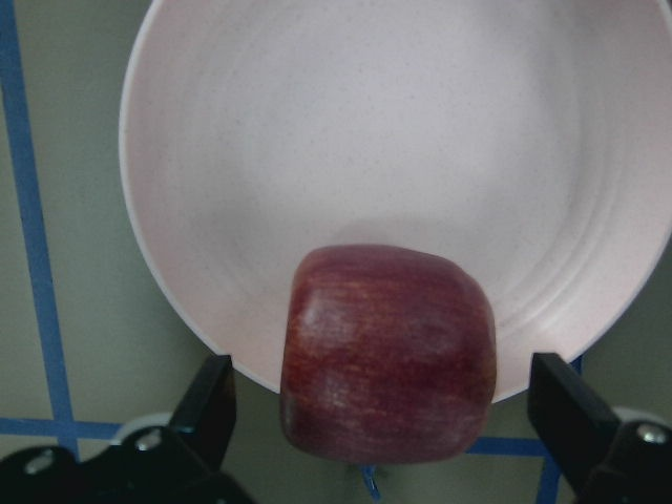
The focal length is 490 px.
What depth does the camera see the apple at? Approximately 13.7 cm.
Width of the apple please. Approximately 6.4 cm.
